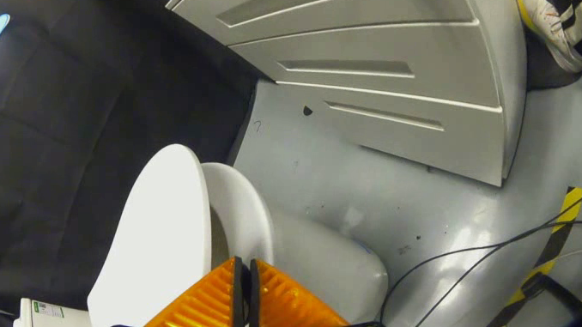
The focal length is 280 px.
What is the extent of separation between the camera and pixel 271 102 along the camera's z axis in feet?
3.248

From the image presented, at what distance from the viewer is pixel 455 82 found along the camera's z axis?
0.212 meters

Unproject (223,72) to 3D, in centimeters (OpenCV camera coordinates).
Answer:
(-27.2, -43.1, 108.1)

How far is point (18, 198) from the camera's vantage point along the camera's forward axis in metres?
0.594

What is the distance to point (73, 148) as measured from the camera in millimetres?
715

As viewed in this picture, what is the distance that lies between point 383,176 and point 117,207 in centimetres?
85.7

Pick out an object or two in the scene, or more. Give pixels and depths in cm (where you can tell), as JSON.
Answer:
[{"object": "seat", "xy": [239, 213]}, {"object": "grey drawer cabinet", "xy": [380, 45], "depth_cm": 22.1}, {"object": "toilet lid", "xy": [157, 243]}, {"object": "bowl", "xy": [333, 273]}]

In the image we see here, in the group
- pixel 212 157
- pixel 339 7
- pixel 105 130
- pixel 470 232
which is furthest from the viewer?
pixel 212 157

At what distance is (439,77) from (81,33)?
101.4 cm

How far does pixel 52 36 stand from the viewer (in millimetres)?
580

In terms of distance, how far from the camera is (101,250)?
2.674 ft

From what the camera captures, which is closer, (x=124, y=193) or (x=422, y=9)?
(x=422, y=9)

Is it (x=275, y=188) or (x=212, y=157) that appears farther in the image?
(x=212, y=157)

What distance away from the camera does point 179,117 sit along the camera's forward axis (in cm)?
96.4

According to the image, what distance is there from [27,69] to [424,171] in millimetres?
1178

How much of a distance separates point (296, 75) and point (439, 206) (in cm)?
40.6

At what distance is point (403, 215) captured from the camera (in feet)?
1.839

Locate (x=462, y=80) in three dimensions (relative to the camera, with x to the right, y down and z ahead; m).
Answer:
(0.152, -0.077, 0.202)
